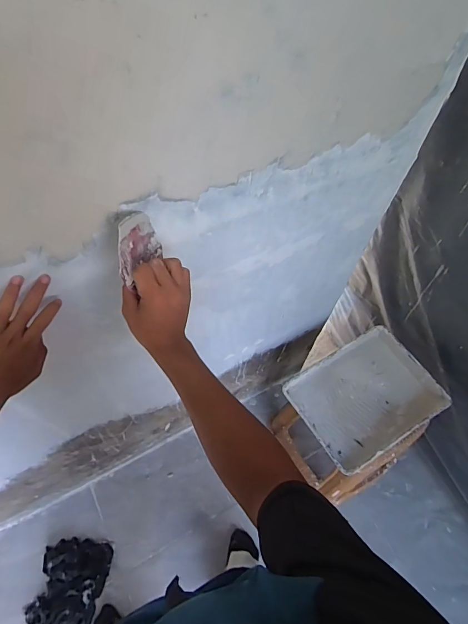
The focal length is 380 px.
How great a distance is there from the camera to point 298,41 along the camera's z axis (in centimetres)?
40.6

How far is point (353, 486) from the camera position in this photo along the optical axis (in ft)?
3.753

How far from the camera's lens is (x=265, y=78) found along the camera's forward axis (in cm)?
41.9

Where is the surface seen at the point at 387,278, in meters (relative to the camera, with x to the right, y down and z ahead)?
(0.439, -0.095, 1.083)

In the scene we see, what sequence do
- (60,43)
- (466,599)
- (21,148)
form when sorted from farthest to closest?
(466,599) > (21,148) > (60,43)

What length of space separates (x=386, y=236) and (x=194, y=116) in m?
0.722

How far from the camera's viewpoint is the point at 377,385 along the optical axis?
1.028 meters

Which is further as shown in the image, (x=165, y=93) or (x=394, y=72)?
(x=394, y=72)

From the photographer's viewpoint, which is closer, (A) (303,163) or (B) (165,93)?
(B) (165,93)

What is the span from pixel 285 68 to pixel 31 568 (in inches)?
56.85

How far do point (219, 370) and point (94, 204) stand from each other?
27.64 inches

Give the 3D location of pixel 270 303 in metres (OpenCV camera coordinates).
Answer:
(0.088, -0.021, 0.899)

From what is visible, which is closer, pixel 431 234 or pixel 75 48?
pixel 75 48

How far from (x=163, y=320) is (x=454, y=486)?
48.47 inches

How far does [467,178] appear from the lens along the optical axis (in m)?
0.716

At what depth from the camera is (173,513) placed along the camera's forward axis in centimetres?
125.3

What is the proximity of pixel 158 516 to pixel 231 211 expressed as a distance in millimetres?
1105

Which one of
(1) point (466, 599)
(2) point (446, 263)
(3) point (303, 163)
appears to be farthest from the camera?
(1) point (466, 599)

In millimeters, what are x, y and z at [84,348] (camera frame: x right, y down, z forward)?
(-271, 67, 685)

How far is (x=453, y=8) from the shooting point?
459mm

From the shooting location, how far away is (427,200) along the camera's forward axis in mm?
826

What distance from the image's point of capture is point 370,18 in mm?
419

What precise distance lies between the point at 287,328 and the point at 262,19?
77.8cm
